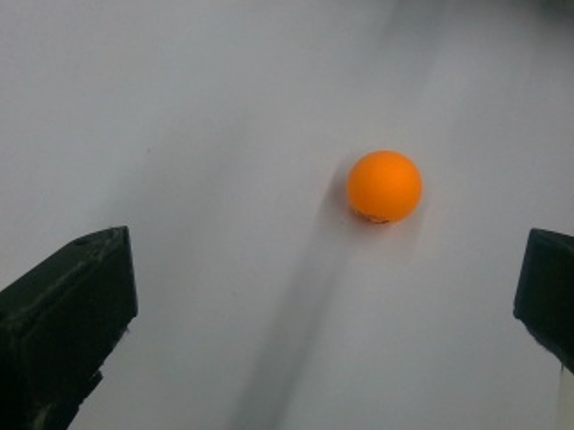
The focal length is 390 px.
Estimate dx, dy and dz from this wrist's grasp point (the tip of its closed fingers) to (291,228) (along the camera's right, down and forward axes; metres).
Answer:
(-0.008, 0.000, 0.114)

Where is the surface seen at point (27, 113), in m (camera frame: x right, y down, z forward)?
(-0.169, -0.066, 0.253)

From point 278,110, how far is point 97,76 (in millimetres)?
127

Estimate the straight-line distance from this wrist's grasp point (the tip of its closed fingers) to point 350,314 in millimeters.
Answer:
109

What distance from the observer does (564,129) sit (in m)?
0.258

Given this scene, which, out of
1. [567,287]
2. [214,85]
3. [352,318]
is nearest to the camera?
[567,287]

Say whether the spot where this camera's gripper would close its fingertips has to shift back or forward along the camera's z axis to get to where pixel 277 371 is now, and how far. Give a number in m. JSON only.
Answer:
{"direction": "forward", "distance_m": 0.084}

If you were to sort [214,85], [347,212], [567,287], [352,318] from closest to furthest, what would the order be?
[567,287] < [352,318] < [347,212] < [214,85]

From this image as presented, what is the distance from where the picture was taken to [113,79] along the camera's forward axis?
0.266 meters

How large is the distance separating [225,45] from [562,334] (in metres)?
0.270

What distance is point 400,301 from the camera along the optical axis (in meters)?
0.212

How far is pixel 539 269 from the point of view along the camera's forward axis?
0.270 ft

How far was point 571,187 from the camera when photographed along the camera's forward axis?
0.791 ft

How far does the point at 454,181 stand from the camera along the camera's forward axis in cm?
24.2

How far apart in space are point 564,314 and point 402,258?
14.5cm

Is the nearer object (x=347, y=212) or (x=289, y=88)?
(x=347, y=212)

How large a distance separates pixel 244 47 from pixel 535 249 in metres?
0.251

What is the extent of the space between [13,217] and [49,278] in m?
0.200

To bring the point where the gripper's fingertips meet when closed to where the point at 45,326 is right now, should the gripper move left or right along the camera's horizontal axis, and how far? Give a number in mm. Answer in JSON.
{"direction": "left", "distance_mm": 47}

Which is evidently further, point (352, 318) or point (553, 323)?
point (352, 318)

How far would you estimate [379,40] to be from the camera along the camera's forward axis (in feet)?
0.944

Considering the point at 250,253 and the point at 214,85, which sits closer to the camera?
the point at 250,253

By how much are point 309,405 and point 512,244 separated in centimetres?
14.8

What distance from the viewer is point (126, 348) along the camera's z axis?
0.653 feet

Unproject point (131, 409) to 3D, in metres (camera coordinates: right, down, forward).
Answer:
(-0.075, 0.095, 0.189)

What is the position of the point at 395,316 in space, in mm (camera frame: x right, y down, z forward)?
(59, 55, 209)

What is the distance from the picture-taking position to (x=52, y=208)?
22.8 cm
